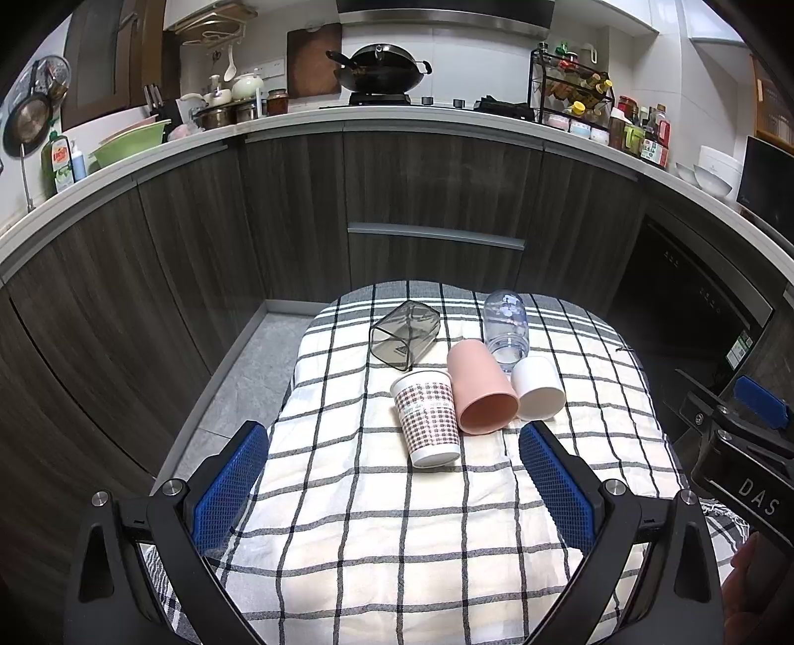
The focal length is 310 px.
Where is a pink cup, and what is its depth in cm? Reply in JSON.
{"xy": [495, 404], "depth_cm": 34.7}
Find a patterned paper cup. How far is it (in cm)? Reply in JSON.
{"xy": [423, 393], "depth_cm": 31.3}
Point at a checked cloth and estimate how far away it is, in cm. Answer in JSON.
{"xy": [348, 545], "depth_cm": 24.3}
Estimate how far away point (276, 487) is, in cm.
28.4
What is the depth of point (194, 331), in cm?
77.9
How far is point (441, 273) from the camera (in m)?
1.03
